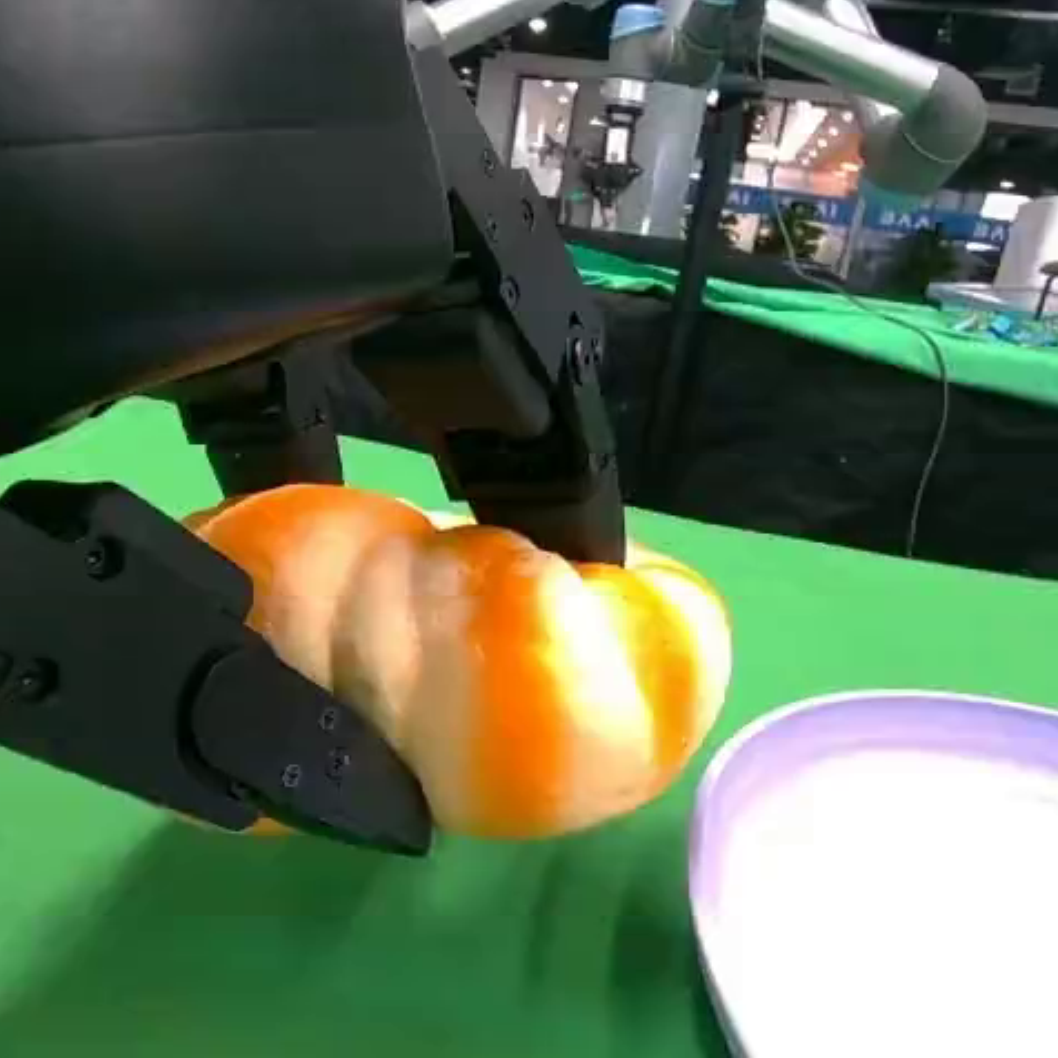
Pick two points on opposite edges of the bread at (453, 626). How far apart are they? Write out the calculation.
Real span: about 4.0 cm
Edges: (422, 784), (474, 525)
Span in the image = sqrt((474 - 422)^2 + (784 - 525)^2) = 264 px
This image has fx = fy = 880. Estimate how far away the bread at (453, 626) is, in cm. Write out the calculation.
Depth = focal length * real span / span in the image = 880 * 4.0 / 264 = 13.3 cm
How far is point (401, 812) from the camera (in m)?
0.125
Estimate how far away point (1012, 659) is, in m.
0.338
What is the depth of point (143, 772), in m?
0.090
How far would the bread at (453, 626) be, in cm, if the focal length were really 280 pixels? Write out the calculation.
Depth = focal length * real span / span in the image = 280 * 4.0 / 264 = 4.2 cm
